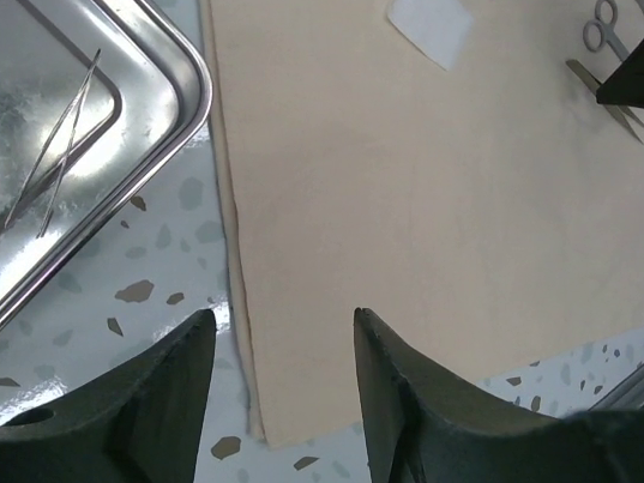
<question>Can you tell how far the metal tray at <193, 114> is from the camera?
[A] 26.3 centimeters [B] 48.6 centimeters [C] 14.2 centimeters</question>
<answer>A</answer>
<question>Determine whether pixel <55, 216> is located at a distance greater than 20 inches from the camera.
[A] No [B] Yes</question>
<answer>A</answer>
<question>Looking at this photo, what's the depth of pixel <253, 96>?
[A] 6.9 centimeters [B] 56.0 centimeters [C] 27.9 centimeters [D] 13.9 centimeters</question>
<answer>C</answer>
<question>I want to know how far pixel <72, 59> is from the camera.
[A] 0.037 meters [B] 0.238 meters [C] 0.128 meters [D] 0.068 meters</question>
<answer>B</answer>
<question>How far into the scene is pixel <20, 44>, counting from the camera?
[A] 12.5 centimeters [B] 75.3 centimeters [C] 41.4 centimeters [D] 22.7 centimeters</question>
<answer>D</answer>
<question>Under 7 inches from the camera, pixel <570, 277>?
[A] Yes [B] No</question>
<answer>B</answer>
